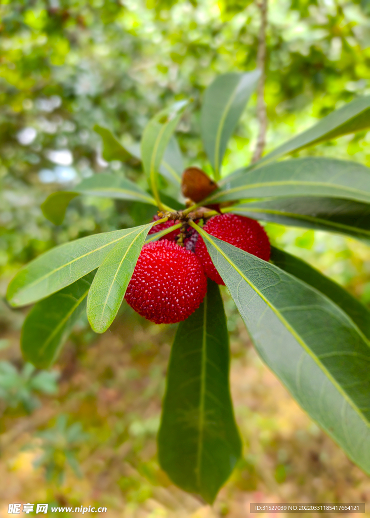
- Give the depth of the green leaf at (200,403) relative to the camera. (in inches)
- 5.1 inches.
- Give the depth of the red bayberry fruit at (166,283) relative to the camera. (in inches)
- 3.8 inches.
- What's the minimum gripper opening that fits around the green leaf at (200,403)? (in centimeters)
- 2.4 centimeters.
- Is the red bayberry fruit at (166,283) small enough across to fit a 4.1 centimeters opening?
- Yes.
